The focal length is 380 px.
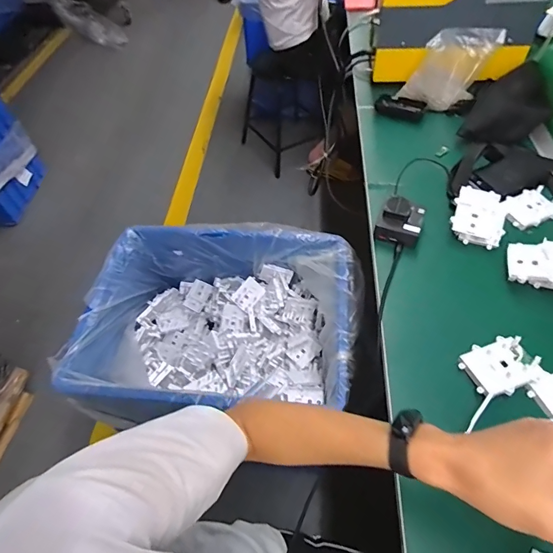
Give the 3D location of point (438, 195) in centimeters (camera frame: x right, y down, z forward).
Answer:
(29.1, -14.6, 68.1)

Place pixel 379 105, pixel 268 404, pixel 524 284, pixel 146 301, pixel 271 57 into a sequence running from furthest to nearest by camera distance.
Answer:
pixel 271 57 > pixel 146 301 > pixel 379 105 > pixel 524 284 > pixel 268 404

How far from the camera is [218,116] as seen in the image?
82.08 inches

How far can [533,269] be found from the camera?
0.55 m

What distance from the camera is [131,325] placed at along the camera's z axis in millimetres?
889

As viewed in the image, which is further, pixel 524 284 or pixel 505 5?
pixel 505 5

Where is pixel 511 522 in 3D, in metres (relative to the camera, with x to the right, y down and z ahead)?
(0.166, 0.173, 0.268)

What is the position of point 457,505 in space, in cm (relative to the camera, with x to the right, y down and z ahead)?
(21.3, 27.0, 44.8)

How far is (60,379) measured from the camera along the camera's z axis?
0.69 m

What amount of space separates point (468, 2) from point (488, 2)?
39 millimetres

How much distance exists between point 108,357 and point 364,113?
77.6 centimetres

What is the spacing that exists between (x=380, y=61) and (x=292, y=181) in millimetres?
905

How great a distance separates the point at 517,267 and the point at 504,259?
0.03 meters

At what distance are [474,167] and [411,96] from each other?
261 millimetres

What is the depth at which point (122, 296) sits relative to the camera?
2.782 feet

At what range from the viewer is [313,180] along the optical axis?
143.5 centimetres

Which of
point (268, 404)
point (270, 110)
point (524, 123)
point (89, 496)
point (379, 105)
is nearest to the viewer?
point (89, 496)

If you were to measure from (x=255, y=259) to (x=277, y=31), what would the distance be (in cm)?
98.0

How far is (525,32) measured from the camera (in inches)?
31.27

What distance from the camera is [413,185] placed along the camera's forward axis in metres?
0.69

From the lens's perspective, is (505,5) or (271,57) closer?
(505,5)

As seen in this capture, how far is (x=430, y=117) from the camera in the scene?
0.83 metres

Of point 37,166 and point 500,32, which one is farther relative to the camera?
point 37,166
